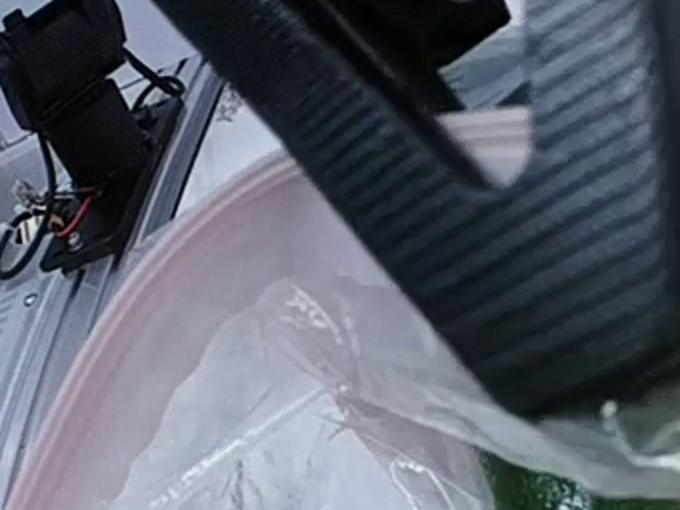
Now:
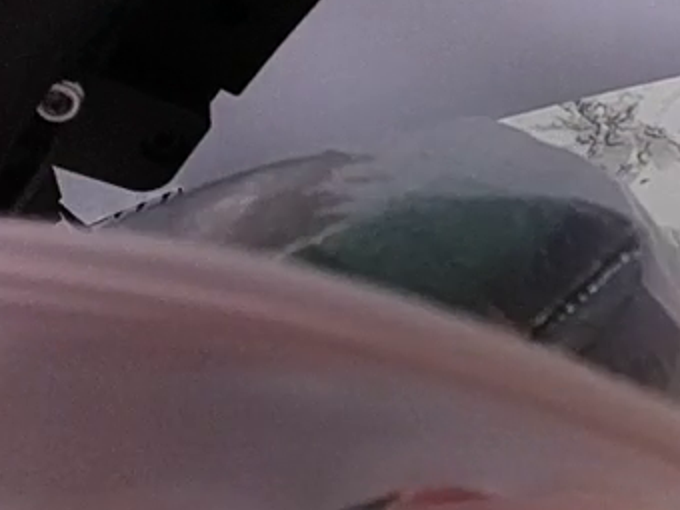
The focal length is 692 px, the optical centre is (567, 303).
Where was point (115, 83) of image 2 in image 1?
moved
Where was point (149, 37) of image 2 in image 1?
moved
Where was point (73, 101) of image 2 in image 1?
moved
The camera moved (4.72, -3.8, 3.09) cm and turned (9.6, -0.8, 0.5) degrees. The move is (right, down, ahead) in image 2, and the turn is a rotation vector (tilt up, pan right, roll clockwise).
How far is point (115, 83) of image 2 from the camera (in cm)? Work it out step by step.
Same point in image 1: it moved, so can't triangulate
Estimated depth: about 8.0 cm
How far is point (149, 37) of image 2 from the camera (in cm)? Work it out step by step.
Same point in image 1: it moved, so can't triangulate
Estimated depth: about 8.3 cm
